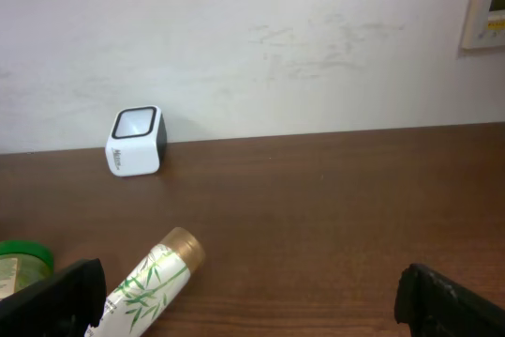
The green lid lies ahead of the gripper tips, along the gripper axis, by 6.3in.
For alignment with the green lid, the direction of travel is left.
